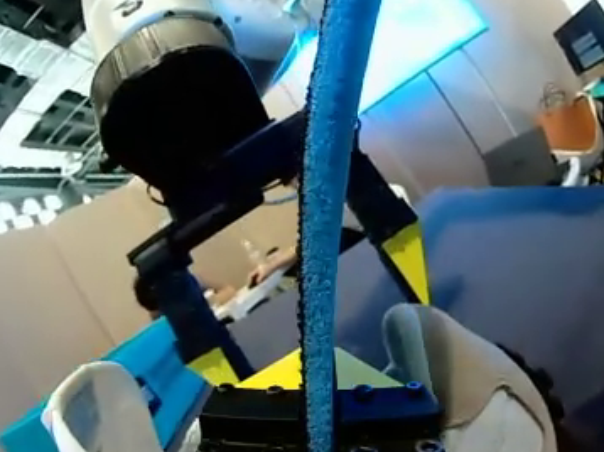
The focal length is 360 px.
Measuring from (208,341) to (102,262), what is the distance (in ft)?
8.454

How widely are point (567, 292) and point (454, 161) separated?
6.309 feet

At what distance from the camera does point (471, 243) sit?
449mm

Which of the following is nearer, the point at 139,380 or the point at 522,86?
the point at 139,380

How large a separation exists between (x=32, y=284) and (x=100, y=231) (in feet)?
2.303

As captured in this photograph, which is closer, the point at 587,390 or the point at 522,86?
the point at 587,390

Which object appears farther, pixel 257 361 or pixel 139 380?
pixel 257 361

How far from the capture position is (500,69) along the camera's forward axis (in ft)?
5.858

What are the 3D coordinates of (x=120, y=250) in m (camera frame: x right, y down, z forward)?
(-1.359, 0.190, 2.429)

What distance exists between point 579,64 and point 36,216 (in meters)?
7.656

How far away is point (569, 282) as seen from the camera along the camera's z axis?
0.226 metres

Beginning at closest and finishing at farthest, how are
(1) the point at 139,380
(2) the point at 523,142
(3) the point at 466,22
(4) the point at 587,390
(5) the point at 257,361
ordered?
(4) the point at 587,390
(1) the point at 139,380
(5) the point at 257,361
(2) the point at 523,142
(3) the point at 466,22

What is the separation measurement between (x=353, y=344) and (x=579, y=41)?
248.7 cm

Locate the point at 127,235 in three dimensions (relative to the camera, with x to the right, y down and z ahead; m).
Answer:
(-1.343, 0.079, 2.516)

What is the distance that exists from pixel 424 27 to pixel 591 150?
103.3cm

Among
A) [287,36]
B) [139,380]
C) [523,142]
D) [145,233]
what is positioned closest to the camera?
[287,36]

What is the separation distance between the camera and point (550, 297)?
23.0cm

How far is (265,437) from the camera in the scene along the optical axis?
0.239 ft

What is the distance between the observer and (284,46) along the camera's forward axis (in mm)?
315

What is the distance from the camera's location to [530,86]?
5.869ft

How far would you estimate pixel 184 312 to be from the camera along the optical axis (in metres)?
0.161

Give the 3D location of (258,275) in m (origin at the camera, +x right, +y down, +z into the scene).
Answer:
(-0.235, 0.271, 1.927)

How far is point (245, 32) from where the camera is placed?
0.278 meters
